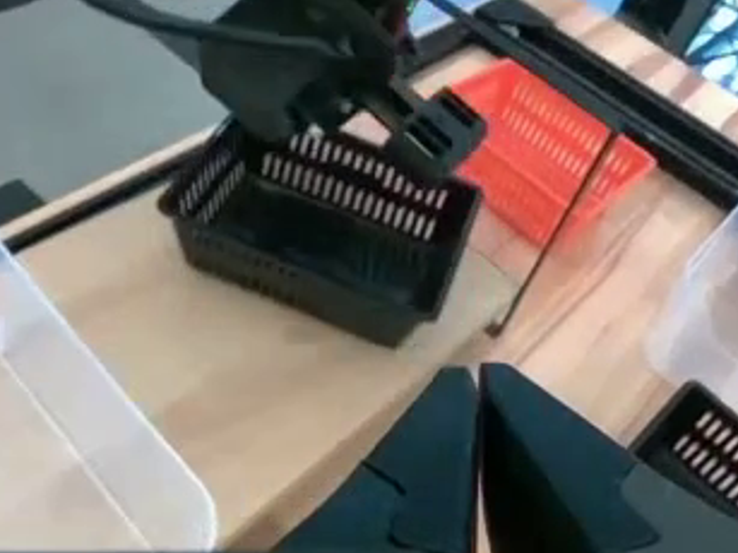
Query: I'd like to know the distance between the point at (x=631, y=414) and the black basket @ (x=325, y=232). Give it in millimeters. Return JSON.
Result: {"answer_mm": 233}
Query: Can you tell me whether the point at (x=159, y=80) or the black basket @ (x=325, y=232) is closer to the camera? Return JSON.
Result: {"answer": "black basket @ (x=325, y=232)"}
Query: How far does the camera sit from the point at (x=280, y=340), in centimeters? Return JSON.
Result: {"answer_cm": 44.2}
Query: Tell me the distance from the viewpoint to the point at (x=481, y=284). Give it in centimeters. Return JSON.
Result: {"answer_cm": 51.0}
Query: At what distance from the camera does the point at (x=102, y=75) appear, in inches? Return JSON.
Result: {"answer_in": 74.4}
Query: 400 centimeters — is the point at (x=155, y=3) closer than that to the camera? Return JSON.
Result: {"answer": true}
